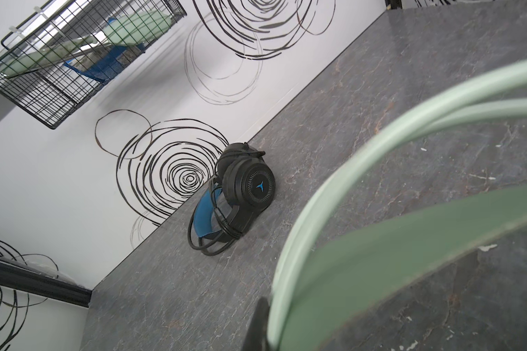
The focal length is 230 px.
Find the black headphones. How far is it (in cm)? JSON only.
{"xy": [243, 179], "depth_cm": 40.2}
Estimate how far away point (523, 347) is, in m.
0.196
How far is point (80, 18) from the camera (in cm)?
41.7
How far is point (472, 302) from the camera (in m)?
0.229
